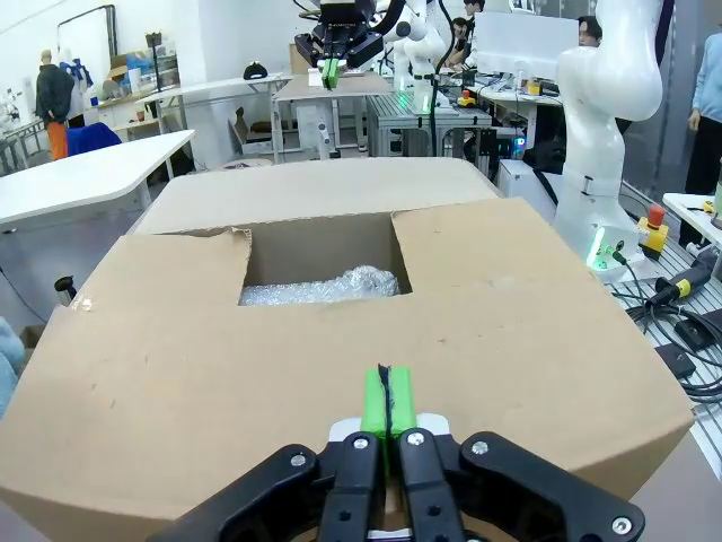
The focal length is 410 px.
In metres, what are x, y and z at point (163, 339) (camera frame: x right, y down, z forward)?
(-0.099, 0.032, 0.190)

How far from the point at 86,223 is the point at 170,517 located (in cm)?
351.7

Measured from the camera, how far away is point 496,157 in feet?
7.513

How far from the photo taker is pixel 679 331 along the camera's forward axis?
1.695ft

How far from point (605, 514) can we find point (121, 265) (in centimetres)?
32.6

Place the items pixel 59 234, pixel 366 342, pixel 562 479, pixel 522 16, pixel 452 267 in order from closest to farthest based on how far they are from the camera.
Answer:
pixel 562 479 < pixel 366 342 < pixel 452 267 < pixel 522 16 < pixel 59 234

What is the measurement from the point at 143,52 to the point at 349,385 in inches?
220.13

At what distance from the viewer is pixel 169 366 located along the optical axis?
17.5cm

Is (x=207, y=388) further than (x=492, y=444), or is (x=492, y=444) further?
(x=207, y=388)

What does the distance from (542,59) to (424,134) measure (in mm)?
813

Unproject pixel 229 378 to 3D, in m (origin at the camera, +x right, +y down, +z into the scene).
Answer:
(-0.057, 0.045, 0.169)

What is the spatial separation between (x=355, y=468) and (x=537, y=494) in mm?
44

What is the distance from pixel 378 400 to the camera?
0.125 meters

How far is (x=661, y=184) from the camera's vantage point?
291.7 cm

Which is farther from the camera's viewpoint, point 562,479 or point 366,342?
point 366,342

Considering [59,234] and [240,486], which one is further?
[59,234]

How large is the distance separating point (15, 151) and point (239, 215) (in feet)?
18.768

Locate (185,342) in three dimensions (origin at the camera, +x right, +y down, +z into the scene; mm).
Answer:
(-86, 33, 188)

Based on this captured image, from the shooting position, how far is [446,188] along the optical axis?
377 millimetres

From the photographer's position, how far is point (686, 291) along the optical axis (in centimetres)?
56.0

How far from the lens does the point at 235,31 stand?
3371mm

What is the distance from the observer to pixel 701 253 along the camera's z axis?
0.651m

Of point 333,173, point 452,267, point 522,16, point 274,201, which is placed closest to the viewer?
point 452,267
